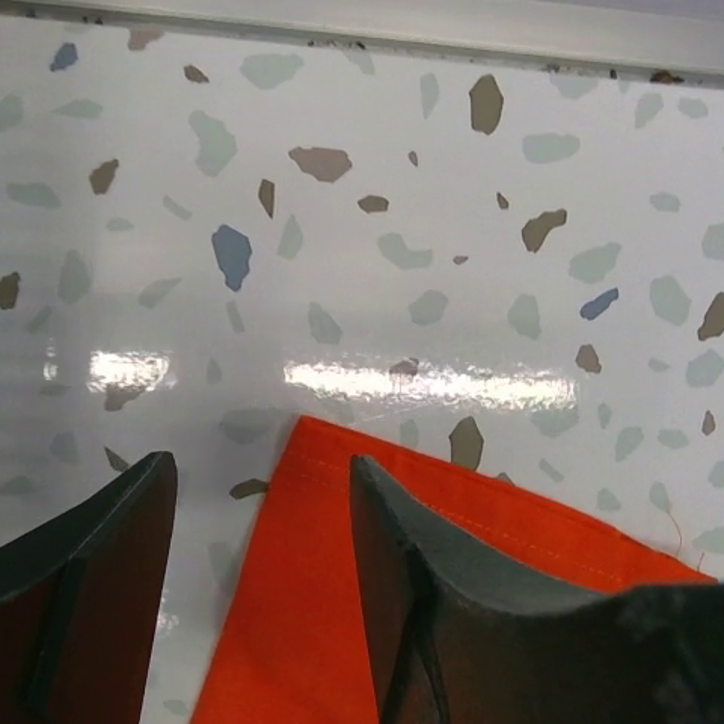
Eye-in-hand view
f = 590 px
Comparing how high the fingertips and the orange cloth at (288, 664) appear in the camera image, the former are higher.
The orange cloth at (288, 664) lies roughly 9.1 cm from the fingertips.
